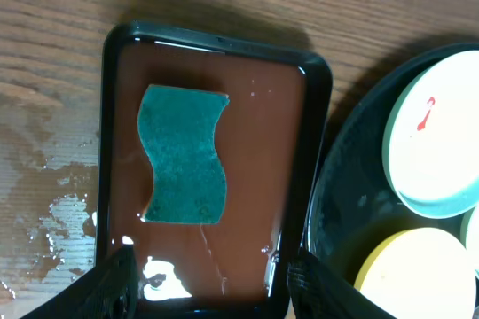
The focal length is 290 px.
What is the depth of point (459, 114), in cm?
33.1
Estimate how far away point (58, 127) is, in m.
0.244
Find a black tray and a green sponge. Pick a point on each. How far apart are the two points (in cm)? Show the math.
Black tray: pixel (149, 32), depth ~ 22.6 cm
Green sponge: pixel (180, 111), depth ~ 23.4 cm
Gap across the image ~ 6.5 cm
Depth gap = 23.4 - 22.6 = 0.8 cm
Total distance = sqrt(gap across the image**2 + depth gap**2) = sqrt(6.5**2 + 0.8**2) = 6.5 cm
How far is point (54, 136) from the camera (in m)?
0.245
